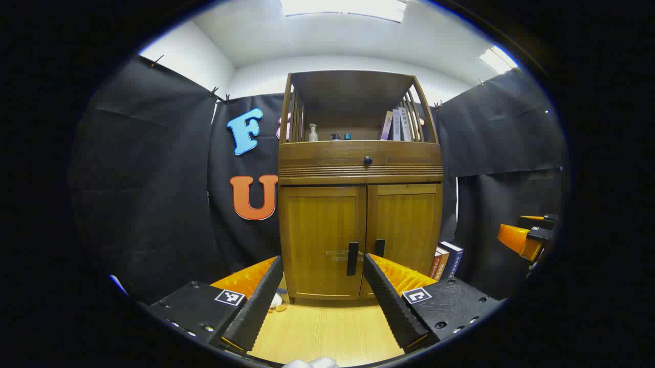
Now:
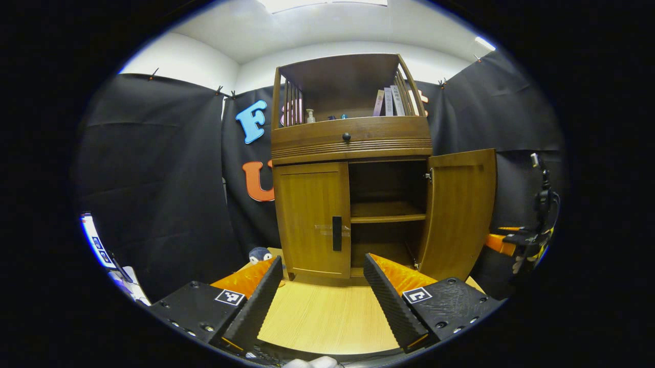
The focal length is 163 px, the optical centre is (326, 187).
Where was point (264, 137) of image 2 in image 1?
[256, 150]
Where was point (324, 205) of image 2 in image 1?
[337, 231]
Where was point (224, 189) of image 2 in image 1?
[208, 204]
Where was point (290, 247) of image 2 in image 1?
[295, 271]
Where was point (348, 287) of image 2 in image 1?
[355, 307]
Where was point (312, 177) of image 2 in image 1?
[327, 200]
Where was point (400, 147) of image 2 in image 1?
[416, 174]
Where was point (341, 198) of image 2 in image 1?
[356, 224]
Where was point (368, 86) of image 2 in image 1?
[375, 105]
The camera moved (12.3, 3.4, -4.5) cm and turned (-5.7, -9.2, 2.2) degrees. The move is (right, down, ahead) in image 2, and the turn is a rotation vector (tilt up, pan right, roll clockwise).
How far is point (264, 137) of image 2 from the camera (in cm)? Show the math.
In image 1: (256, 150)
Lens distortion: too large to triangulate
Estimated depth ≈ 97.3 cm
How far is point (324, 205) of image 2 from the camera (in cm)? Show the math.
In image 1: (337, 231)
Lens distortion: too large to triangulate
Estimated depth ≈ 52.2 cm
